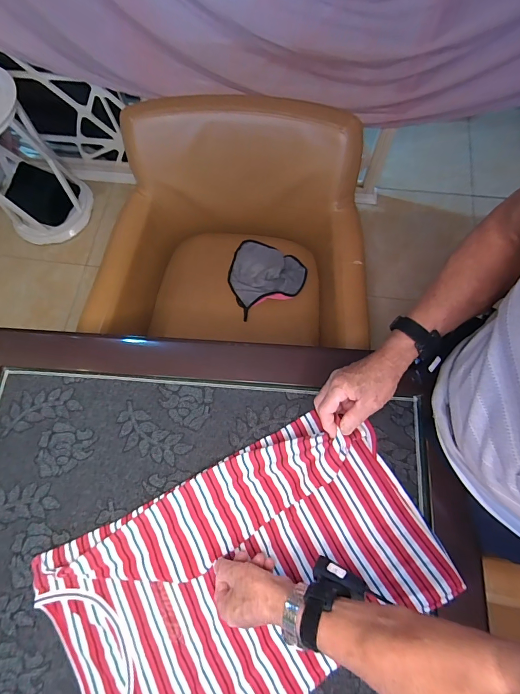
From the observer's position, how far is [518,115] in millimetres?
1342

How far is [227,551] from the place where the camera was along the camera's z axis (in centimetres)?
54.2

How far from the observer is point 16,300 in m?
1.541

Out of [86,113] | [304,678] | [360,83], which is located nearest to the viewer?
[304,678]

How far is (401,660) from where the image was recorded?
1.059ft

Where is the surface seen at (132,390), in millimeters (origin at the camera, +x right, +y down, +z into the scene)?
(-241, 83, 638)

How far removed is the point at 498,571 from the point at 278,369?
55.7 centimetres

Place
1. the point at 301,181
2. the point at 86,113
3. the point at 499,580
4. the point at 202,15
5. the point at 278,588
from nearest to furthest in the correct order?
the point at 278,588 < the point at 499,580 < the point at 301,181 < the point at 202,15 < the point at 86,113

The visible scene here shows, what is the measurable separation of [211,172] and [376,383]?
69.3 centimetres

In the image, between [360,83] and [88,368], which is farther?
[360,83]

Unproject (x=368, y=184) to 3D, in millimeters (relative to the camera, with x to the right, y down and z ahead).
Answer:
(518, -775, 1603)

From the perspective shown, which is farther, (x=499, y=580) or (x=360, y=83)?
(x=360, y=83)

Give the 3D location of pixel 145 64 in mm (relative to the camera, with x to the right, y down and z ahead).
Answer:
(-383, -944, 1123)

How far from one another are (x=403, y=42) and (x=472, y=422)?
113.4 centimetres

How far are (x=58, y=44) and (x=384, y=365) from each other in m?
1.469

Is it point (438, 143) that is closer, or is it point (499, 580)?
point (499, 580)

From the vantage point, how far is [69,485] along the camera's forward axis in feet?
1.948

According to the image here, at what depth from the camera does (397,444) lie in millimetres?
587

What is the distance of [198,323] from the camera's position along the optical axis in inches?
40.06

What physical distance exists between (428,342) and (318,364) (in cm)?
21.9

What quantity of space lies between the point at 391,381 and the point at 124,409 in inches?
18.60

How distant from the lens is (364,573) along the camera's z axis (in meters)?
0.526

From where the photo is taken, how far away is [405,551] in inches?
21.17
